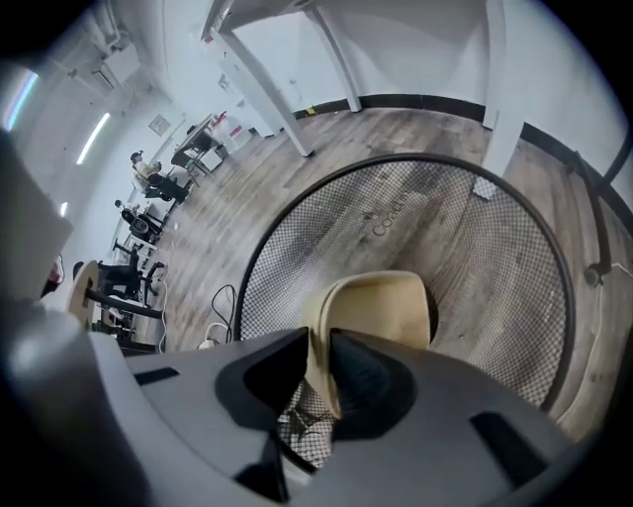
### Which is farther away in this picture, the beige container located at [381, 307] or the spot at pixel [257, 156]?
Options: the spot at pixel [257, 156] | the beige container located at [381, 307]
the spot at pixel [257, 156]

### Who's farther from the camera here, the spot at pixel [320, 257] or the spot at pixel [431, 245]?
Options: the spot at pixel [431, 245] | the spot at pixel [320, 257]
the spot at pixel [320, 257]

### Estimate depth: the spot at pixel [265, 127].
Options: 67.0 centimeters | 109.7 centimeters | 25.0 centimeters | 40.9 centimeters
109.7 centimeters

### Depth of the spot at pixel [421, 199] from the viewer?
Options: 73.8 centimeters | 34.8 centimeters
34.8 centimeters

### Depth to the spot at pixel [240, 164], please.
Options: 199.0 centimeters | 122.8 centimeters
122.8 centimeters

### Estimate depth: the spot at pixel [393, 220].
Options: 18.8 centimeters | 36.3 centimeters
36.3 centimeters

